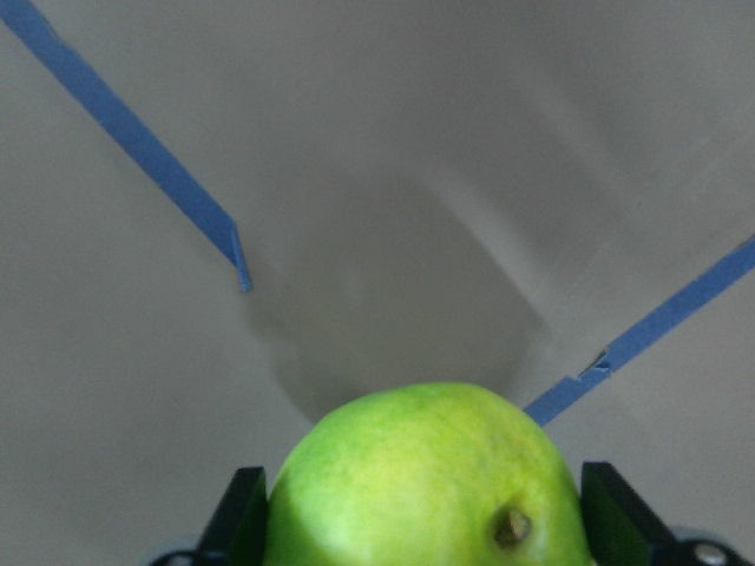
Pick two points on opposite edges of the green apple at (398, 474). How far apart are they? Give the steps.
Real span ≈ 7.5 cm
Opposite edges: (280, 474), (570, 474)
Span in the image = 570 - 280 = 290 px
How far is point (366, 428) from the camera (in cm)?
13.6
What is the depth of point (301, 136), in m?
0.165
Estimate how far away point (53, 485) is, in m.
0.193
